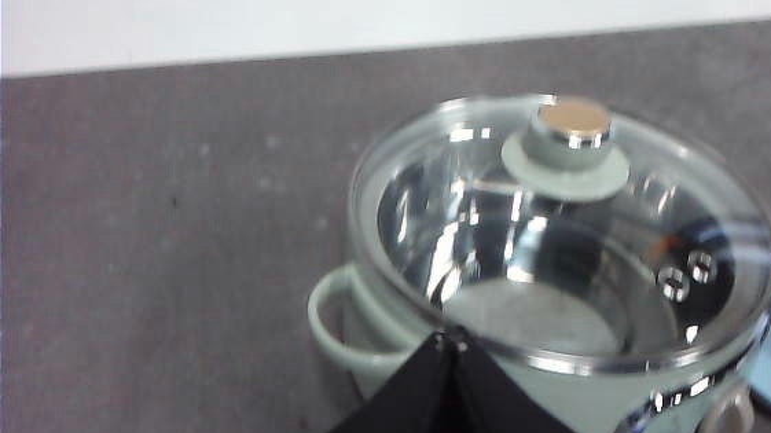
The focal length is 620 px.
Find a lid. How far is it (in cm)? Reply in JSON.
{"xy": [551, 271], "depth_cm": 46.0}
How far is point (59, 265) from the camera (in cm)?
47.6
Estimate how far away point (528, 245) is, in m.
0.448
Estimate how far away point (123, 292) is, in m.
0.461
